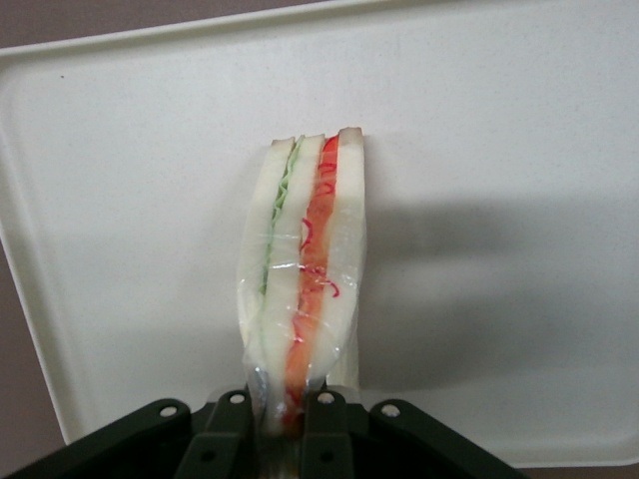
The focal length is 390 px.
Input: Does the sandwich at (305,259) or pixel (426,133) sit farther from the camera? Return JSON.
Output: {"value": "pixel (426,133)"}
Input: Quick one: depth of the tray at (499,199)? (in centimeters) Return JSON.
Output: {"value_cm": 20.3}
Input: What distance is pixel (129,34) from the camera at? (in centimeters) Return JSON.
Output: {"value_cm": 19.8}
